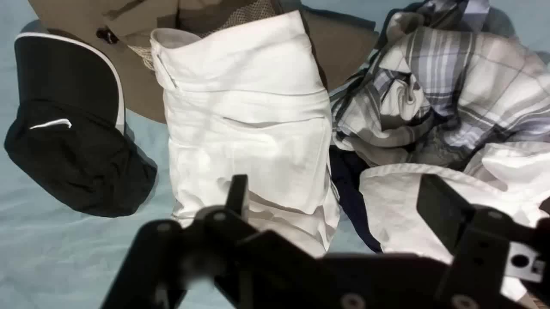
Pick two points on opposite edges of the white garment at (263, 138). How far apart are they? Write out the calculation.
Actual span ≈ 18.7 cm
Endpoints: (168, 151), (330, 130)
Span in the image = √((330 − 168)² + (151 − 130)²) = 163 px
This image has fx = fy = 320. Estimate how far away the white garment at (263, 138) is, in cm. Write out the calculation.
Depth = focal length × actual span / span in the image = 320 × 18.7 / 163 = 36.7 cm
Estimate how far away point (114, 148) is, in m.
0.417
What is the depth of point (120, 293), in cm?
8.0
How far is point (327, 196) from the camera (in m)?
0.441
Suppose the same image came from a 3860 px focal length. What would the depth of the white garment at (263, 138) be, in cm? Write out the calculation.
Depth = focal length × actual span / span in the image = 3860 × 18.7 / 163 = 442.8 cm
